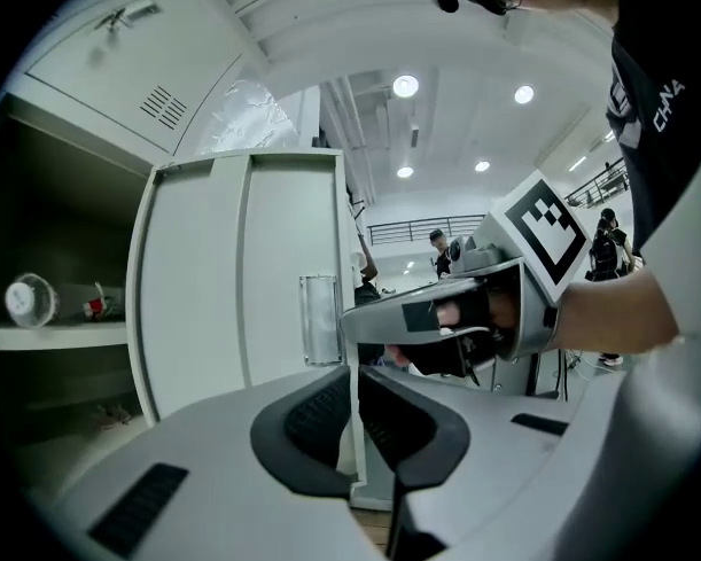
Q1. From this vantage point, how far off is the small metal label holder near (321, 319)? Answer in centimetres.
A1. 16 cm

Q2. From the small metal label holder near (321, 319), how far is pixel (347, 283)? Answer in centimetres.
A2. 4 cm

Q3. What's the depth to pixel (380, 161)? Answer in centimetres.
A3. 510 cm

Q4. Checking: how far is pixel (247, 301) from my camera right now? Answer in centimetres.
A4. 15 cm

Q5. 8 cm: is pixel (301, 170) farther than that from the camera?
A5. yes

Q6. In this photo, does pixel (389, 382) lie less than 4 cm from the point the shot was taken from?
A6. no

